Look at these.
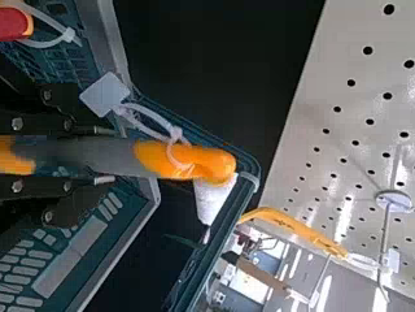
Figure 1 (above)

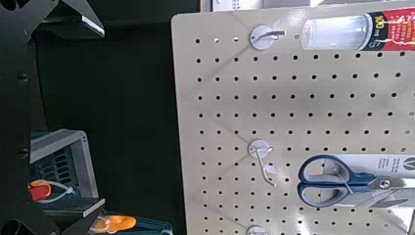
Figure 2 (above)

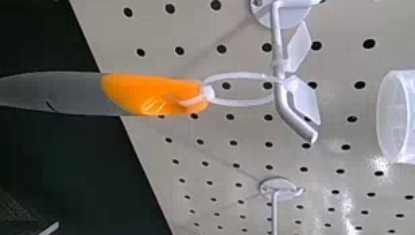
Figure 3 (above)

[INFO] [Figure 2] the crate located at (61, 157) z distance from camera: 29 centimeters.
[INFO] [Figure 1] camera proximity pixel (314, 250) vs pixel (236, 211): Pixel (236, 211).
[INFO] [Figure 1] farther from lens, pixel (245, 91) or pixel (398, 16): Pixel (245, 91).
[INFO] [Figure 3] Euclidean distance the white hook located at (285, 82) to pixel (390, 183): 19 centimeters.
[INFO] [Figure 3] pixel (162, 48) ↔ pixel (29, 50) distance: 13 centimeters.
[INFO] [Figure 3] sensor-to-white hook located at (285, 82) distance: 11 centimeters.
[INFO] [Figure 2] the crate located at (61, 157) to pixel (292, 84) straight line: 35 centimeters.
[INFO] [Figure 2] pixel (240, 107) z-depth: 34 centimeters.
